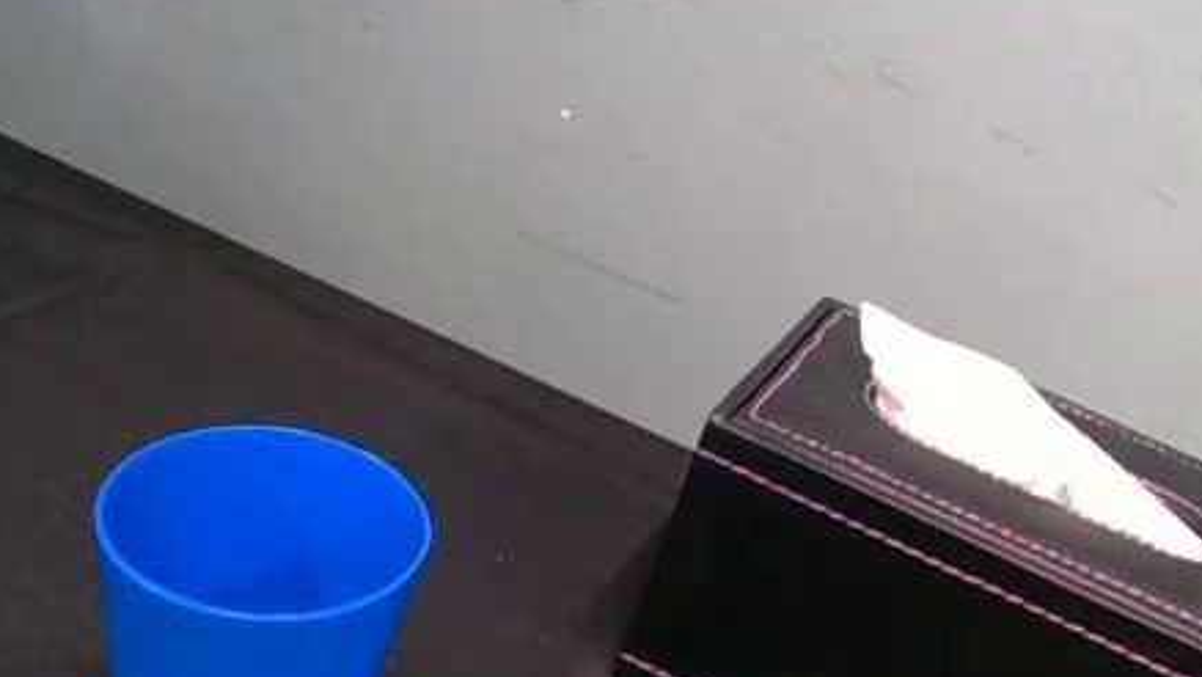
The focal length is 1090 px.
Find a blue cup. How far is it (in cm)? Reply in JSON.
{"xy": [262, 546], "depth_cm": 25.1}
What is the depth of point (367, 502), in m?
0.244
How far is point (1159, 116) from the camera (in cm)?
57.7
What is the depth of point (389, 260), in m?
0.774
